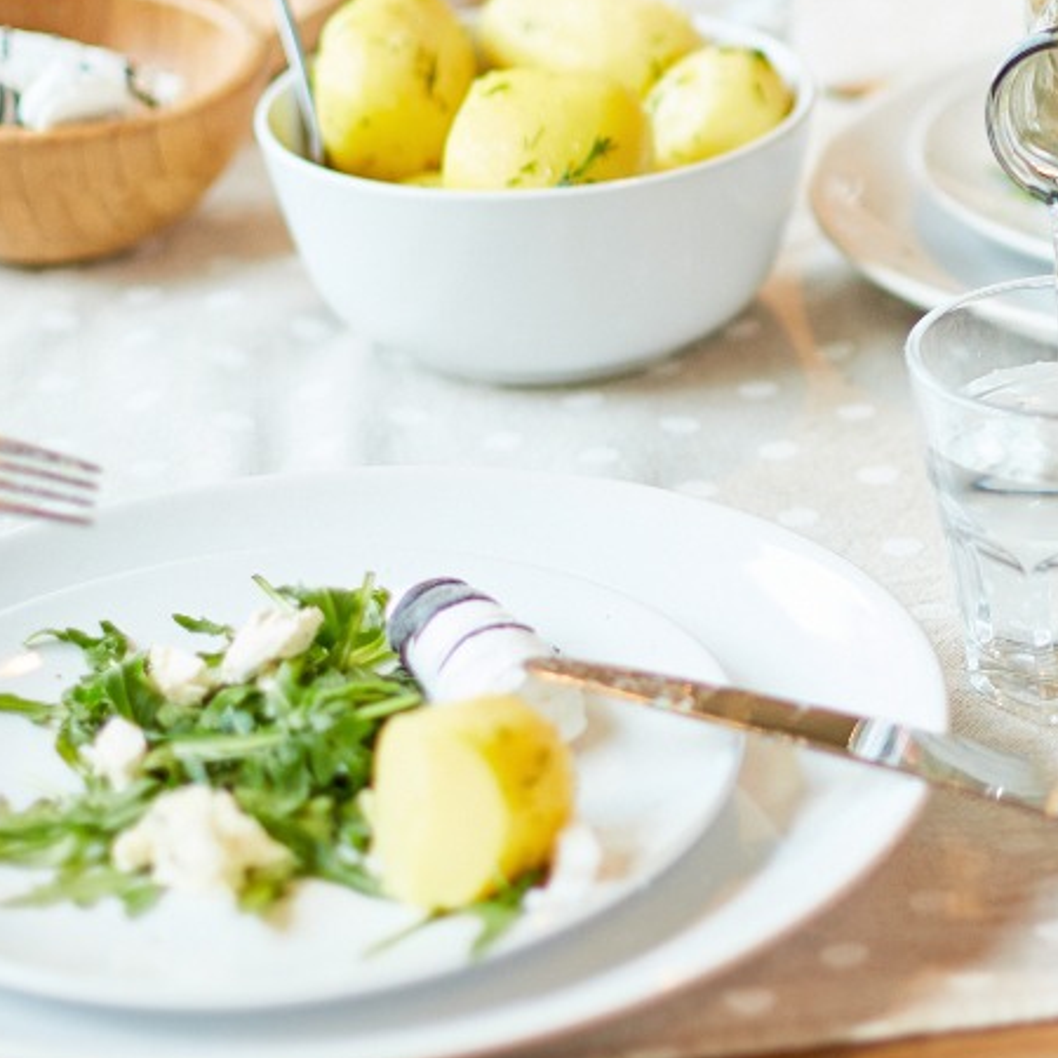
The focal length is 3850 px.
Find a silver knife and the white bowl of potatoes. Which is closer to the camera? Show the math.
Silver knife: at (953, 769), depth ≈ 81.4 cm
White bowl of potatoes: at (537, 179), depth ≈ 98.6 cm
Comparison: 81.4 < 98.6
Closer to the camera: silver knife
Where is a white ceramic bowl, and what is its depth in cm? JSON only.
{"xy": [546, 250], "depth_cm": 98.1}
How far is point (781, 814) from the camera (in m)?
0.817
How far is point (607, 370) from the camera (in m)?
1.022
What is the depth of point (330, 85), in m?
1.007
